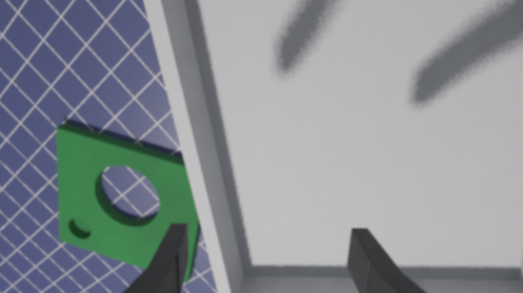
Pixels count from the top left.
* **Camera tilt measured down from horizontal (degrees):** 65°
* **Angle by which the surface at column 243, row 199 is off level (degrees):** 0°
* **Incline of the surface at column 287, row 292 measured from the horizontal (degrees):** 90°
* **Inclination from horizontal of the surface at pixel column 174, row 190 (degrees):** 0°
